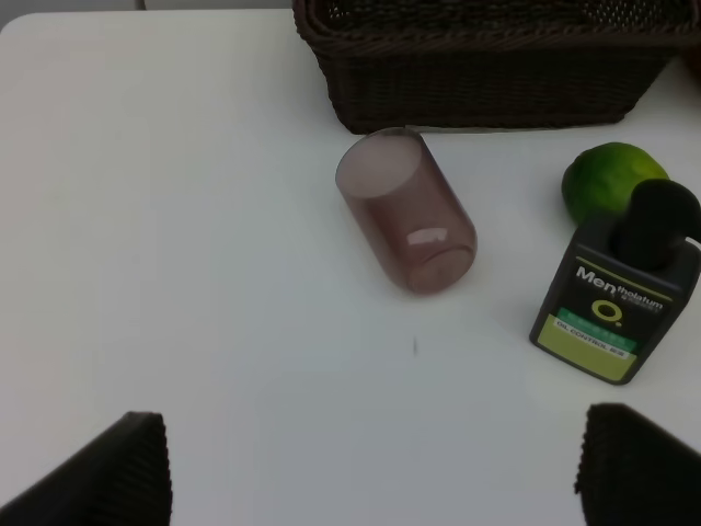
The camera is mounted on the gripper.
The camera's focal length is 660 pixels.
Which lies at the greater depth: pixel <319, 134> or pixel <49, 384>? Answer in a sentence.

Out of pixel <319, 134> and pixel <49, 384>, the one further from the camera is pixel <319, 134>.

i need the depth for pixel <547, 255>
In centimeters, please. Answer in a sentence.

From the look of it, pixel <547, 255> is 46.4 centimeters from the camera.

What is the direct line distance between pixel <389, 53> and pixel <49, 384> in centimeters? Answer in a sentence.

A string stretched from pixel <389, 53> to pixel <49, 384> would measure 29.9 centimeters.

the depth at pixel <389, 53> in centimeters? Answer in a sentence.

Along the camera's viewing axis, pixel <389, 53> is 44.5 centimeters out.

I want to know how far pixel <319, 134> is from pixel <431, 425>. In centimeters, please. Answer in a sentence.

distance from pixel <319, 134> to pixel <431, 425> is roughly 25.6 centimeters

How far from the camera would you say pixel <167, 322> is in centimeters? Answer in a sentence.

From the look of it, pixel <167, 322> is 42.8 centimeters from the camera.

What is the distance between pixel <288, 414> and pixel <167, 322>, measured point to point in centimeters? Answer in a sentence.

In the real scene, pixel <288, 414> and pixel <167, 322> are separated by 10.3 centimeters, point to point.

